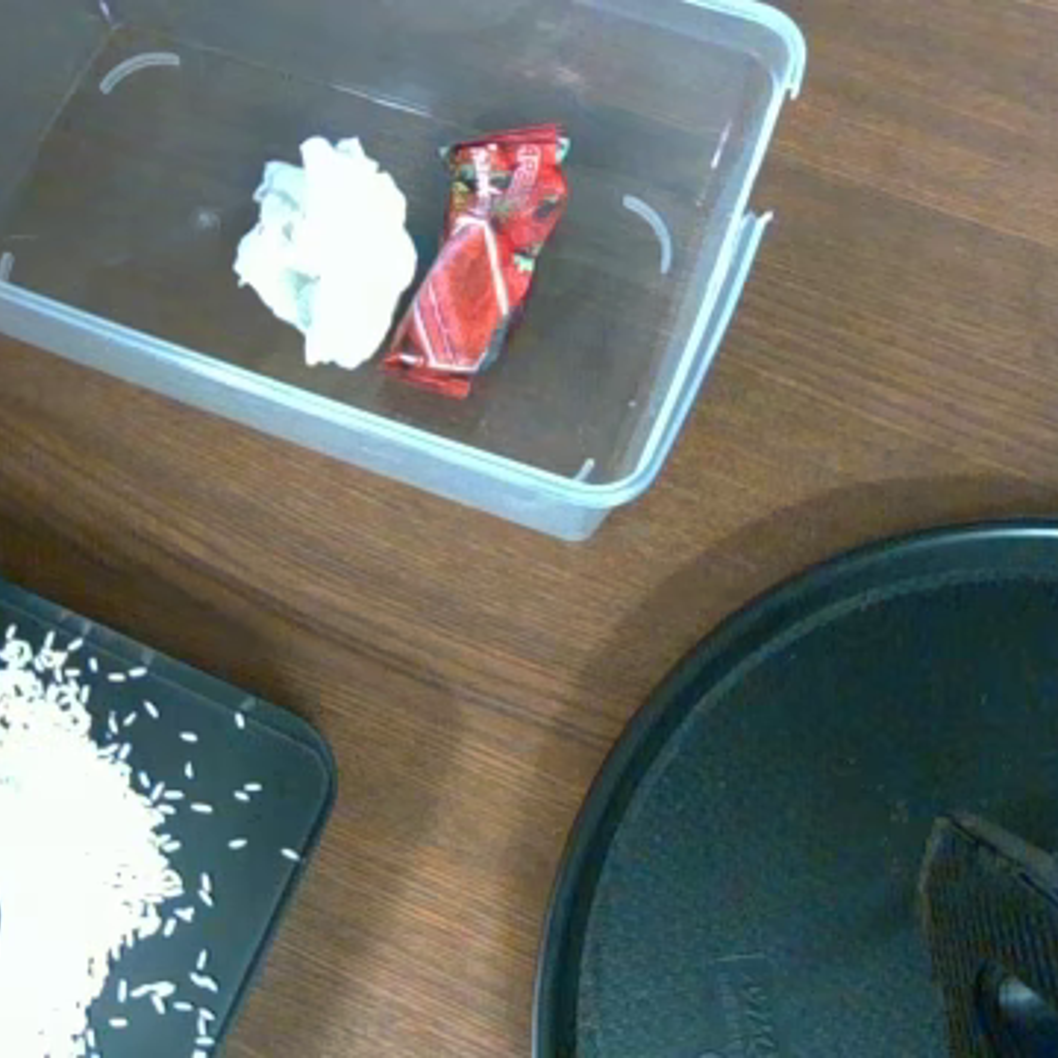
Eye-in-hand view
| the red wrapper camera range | 0.39 m |
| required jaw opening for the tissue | 0.07 m |
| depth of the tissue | 0.37 m |
